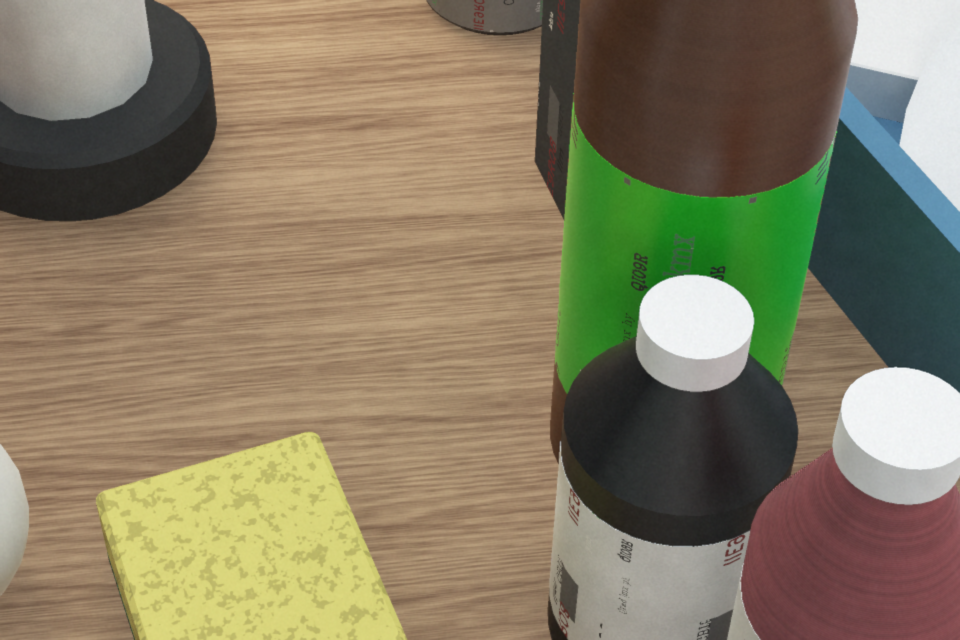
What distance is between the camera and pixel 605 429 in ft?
1.669

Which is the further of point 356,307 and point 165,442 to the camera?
point 356,307

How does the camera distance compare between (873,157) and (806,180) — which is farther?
(873,157)

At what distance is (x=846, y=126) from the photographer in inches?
25.48

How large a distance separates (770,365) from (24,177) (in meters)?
0.291

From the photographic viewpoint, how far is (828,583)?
44.3 centimetres

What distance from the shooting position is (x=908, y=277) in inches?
25.21

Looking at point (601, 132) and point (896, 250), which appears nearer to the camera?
point (601, 132)

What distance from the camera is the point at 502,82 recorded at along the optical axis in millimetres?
775

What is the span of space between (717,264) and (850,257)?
0.155 metres

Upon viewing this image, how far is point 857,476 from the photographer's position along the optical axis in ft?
1.398

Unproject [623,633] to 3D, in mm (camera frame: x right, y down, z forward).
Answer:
(42, 92, 550)

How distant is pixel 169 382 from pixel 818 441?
0.229 m

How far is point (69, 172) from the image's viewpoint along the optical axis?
0.691 meters

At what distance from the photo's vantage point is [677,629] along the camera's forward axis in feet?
1.782

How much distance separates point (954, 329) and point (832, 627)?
0.672ft

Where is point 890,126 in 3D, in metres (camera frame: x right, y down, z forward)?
(0.166, -0.078, 0.756)
